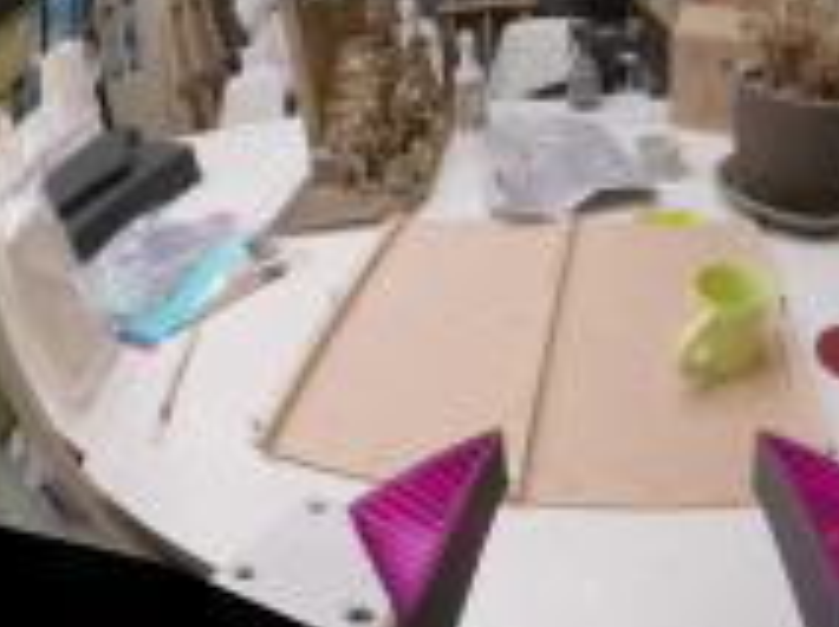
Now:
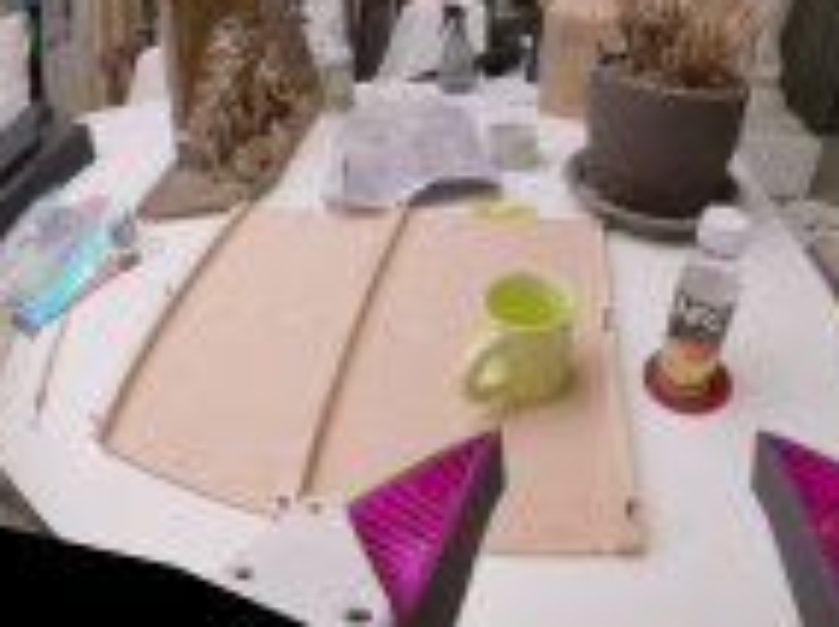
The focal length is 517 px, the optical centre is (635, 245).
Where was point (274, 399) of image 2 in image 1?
[479, 391]
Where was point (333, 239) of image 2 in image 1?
[507, 245]
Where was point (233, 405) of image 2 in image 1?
[432, 400]
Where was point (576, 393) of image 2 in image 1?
[763, 368]
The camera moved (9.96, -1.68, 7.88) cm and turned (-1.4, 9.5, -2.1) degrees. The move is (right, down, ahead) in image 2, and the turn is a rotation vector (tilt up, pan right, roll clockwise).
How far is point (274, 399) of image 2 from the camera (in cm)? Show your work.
In image 1: (479, 391)
Lens distortion: too large to triangulate
Estimated depth ≈ 38.3 cm
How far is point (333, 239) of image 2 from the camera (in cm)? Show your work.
In image 1: (507, 245)
Lens distortion: too large to triangulate
Estimated depth ≈ 59.8 cm
